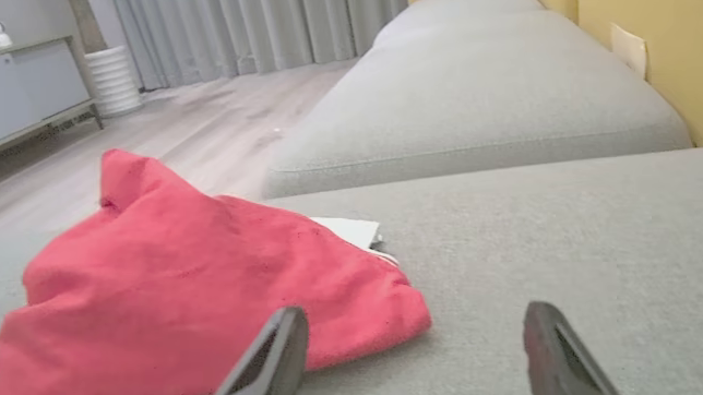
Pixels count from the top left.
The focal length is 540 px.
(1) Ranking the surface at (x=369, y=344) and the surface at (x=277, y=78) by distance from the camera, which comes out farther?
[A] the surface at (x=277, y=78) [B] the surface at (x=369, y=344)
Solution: A
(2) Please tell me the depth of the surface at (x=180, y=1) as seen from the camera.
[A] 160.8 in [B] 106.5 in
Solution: A
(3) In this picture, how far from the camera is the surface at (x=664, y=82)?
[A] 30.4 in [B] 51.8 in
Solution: A
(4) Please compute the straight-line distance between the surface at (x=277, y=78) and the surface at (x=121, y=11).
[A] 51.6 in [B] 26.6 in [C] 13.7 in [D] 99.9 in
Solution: A
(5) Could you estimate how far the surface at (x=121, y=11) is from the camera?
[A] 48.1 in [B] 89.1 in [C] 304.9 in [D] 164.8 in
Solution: D
